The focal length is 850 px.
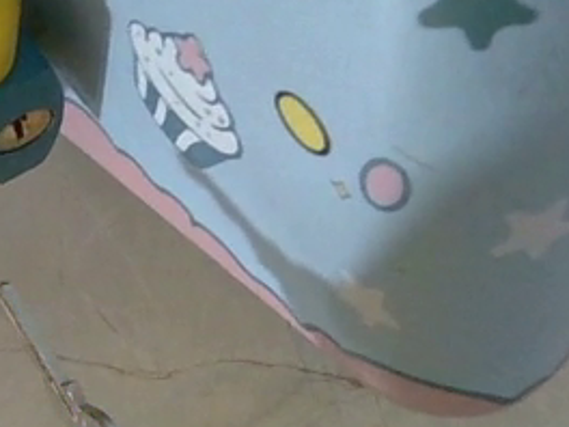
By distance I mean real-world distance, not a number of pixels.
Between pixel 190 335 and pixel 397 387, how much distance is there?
0.080 m

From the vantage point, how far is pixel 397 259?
0.078 m

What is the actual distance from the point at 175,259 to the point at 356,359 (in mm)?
86

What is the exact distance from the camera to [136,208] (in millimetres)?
181

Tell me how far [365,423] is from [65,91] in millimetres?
80

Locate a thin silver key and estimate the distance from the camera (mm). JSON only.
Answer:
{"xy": [44, 363], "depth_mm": 170}

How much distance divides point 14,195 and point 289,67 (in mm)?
136

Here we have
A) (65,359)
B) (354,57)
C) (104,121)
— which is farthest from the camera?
(65,359)

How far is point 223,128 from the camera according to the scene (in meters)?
0.086

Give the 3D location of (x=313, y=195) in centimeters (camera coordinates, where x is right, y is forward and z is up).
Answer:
(0.2, 8.0, 0.2)

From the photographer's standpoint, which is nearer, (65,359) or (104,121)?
(104,121)

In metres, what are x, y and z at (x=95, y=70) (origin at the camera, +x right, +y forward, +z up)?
(-0.023, 0.101, 0.017)

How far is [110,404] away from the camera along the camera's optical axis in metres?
0.166

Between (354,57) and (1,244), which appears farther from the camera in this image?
(1,244)

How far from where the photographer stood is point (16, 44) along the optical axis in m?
0.092

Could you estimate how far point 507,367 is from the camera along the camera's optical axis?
89 mm

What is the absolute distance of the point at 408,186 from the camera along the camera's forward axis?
71 mm

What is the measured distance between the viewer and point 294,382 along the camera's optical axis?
159mm
